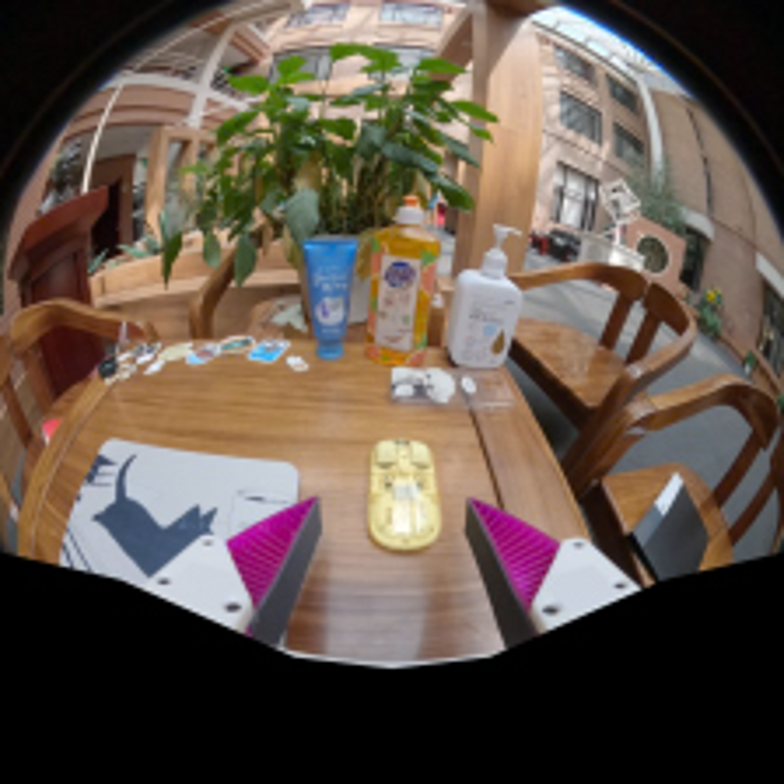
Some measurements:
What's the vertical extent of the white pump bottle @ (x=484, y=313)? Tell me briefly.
It's 150 mm tall.
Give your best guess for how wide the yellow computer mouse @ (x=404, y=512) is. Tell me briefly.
I'd estimate 51 mm.
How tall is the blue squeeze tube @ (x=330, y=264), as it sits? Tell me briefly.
It's 153 mm tall.
